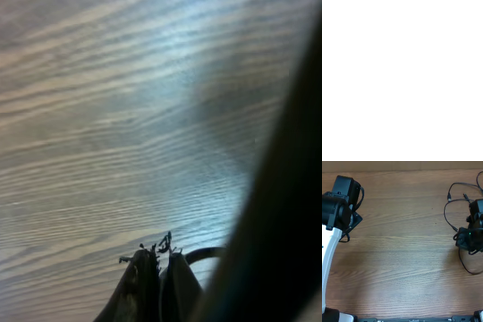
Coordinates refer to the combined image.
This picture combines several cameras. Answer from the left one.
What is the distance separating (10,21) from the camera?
0.19 meters

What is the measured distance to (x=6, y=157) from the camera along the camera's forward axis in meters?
0.24

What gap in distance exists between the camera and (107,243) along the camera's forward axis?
252mm

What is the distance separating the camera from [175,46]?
178mm

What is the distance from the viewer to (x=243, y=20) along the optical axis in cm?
16.5

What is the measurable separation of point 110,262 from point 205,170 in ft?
0.41

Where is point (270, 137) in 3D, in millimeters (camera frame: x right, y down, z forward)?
(72, -15, 189)

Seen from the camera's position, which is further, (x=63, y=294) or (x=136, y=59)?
(x=63, y=294)

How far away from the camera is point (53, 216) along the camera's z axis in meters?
0.25

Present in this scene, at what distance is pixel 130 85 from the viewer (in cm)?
19.3

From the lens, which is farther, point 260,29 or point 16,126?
point 16,126

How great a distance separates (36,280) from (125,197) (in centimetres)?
14.5

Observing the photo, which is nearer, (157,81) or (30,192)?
(157,81)

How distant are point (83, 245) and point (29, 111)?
123 mm

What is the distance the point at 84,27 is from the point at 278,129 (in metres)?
0.14

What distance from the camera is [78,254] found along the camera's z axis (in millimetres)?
264

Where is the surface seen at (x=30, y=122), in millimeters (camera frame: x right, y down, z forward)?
(-98, -29, 219)

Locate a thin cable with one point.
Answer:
[204, 255]
